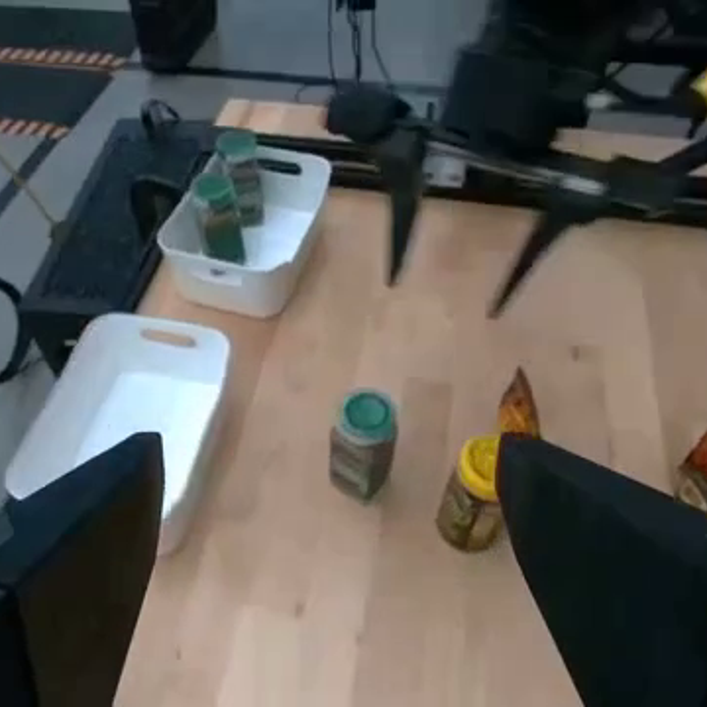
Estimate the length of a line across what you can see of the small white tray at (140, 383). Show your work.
Physical span ≈ 14.5 cm
Edges: (54, 390), (208, 449)
Span in the image = sqrt((208 - 54)^2 + (449 - 390)^2) = 165 px
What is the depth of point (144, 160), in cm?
135.1
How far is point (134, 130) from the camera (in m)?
1.420
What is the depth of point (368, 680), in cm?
46.8
